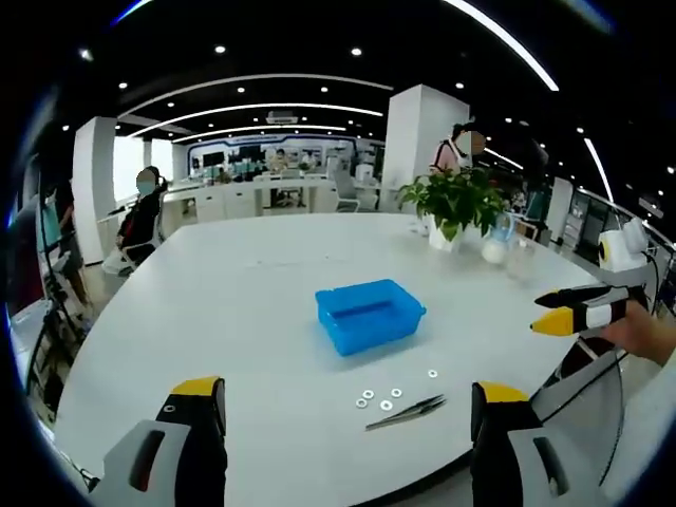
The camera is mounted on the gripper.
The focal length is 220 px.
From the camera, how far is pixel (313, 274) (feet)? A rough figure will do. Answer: 2
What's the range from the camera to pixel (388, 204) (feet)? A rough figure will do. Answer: 11
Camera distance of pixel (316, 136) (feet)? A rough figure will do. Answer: 15
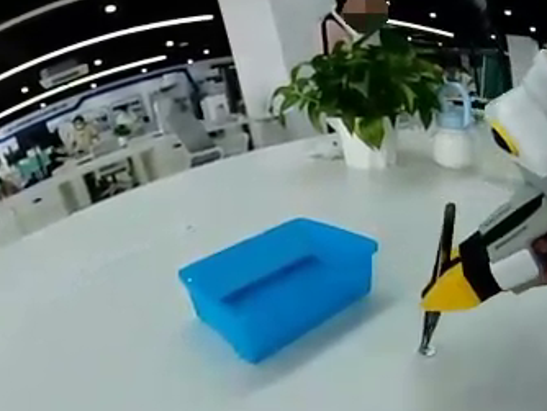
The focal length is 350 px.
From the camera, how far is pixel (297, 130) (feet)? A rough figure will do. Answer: 10
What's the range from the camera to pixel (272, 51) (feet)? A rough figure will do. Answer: 10
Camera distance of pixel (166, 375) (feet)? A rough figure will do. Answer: 1
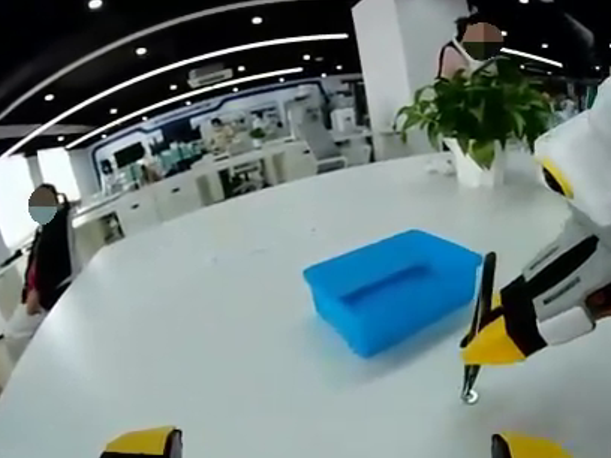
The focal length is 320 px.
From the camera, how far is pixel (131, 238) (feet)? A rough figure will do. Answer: 3
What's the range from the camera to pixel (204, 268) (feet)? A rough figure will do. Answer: 2
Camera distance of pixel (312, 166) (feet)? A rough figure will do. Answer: 9
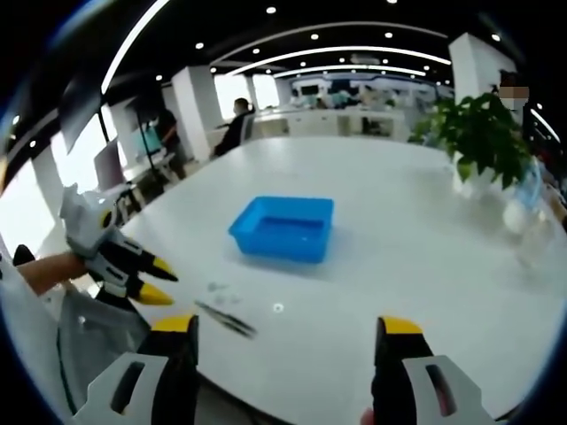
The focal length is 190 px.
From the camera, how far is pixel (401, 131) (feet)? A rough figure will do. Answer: 6
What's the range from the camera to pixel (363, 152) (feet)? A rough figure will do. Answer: 2
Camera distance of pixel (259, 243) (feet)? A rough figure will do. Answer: 1
